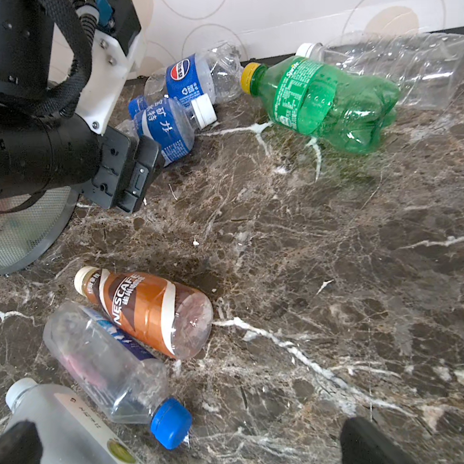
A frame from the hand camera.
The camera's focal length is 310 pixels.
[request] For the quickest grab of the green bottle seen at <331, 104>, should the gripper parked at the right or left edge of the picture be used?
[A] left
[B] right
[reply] B
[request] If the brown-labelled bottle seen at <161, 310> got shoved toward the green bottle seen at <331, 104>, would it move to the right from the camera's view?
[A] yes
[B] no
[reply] A
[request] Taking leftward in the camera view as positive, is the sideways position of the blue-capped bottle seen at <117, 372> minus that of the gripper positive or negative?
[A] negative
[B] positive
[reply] B
